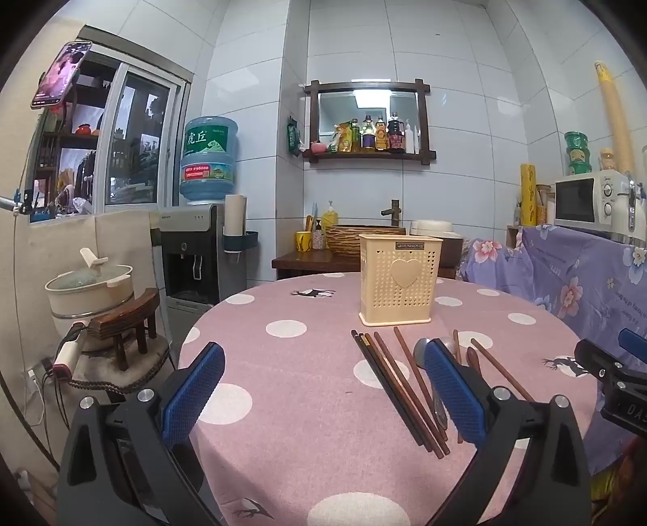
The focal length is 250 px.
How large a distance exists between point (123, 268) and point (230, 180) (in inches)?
24.93

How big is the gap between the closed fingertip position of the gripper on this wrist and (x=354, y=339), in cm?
26.2

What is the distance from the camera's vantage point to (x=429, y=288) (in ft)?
1.362

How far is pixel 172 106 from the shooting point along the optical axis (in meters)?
0.877

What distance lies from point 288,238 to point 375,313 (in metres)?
0.931

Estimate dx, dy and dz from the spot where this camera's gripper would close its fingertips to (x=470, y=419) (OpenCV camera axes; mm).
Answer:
(47, 12, -72)

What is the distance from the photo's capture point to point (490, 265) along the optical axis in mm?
836

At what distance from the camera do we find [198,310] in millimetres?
960

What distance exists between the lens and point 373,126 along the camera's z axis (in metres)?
1.215

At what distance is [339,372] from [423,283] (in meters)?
0.223

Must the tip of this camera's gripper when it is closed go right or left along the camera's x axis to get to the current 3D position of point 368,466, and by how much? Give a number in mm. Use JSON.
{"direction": "right", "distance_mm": 36}

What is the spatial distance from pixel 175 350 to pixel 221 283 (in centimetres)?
49.0

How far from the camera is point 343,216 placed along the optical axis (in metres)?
1.431

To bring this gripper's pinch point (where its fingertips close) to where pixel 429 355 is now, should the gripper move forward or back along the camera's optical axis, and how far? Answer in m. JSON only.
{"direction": "back", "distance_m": 0.034}

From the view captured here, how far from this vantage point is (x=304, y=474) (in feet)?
0.473

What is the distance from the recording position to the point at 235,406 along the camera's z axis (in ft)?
0.722

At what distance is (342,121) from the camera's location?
4.335 ft

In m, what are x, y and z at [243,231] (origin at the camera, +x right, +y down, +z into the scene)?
(-0.326, -0.160, 0.953)

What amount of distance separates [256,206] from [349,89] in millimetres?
956

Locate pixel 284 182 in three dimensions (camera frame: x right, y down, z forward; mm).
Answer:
(-197, -443, 1167)

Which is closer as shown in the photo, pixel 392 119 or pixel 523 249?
pixel 523 249

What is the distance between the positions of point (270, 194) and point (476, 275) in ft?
3.146

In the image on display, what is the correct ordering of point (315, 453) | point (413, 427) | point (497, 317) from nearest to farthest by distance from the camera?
1. point (315, 453)
2. point (413, 427)
3. point (497, 317)

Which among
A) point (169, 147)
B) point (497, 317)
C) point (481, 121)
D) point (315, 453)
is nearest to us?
point (315, 453)

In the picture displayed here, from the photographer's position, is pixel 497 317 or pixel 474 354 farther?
pixel 497 317

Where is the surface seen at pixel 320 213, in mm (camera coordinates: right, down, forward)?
(-20, -350, 1458)

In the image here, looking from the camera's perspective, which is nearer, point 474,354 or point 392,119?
point 474,354
